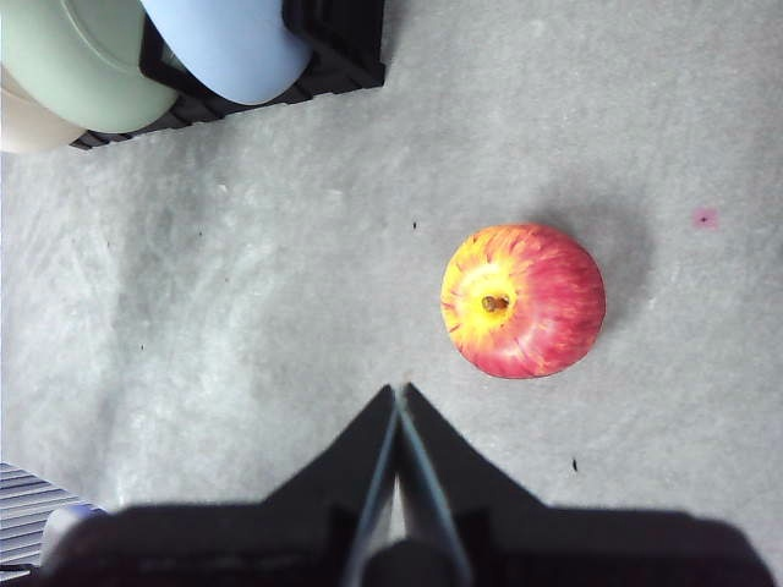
Would rotating the camera to the right push the apple at (523, 299) further from the centre of view?
No
Using clock directions with 12 straight ahead, is the green plate at (69, 49) nearer 9 o'clock or 3 o'clock for someone behind the camera facing the same way?
9 o'clock
